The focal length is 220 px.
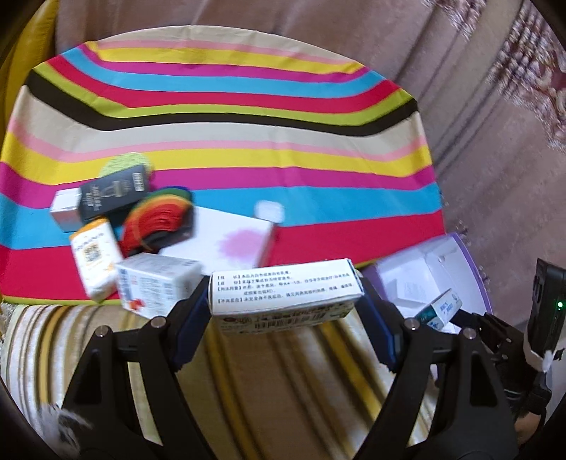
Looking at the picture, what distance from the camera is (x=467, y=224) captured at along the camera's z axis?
2.577ft

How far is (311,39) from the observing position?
477 millimetres

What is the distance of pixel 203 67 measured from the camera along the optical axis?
42.0 centimetres

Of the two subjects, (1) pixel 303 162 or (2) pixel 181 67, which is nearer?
(1) pixel 303 162

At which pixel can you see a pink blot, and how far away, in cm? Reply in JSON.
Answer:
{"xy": [230, 241], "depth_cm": 17.5}

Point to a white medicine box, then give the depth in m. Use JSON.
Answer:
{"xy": [284, 288], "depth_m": 0.097}

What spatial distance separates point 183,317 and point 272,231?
0.438ft

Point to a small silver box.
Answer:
(65,210)

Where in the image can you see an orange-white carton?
(94, 258)

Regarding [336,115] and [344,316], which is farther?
[336,115]

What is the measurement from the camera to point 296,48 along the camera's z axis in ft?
1.594

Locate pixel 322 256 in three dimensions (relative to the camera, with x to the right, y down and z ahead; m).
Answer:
(0.044, 0.041, 0.252)

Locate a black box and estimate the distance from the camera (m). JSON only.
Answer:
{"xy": [113, 193], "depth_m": 0.166}

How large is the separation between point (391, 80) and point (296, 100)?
1.150 ft

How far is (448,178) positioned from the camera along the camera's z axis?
2.731 ft

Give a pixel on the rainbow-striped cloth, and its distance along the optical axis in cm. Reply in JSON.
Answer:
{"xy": [219, 117], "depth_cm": 36.5}

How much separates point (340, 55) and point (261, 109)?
1.247 feet

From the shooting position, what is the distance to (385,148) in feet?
1.532

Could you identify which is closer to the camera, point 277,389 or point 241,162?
point 277,389

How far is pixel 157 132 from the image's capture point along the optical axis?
0.968 ft

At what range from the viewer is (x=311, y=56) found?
0.510 metres

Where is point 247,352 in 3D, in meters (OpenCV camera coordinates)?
(-0.025, 0.085, 0.122)

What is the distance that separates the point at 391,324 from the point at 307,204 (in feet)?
0.756
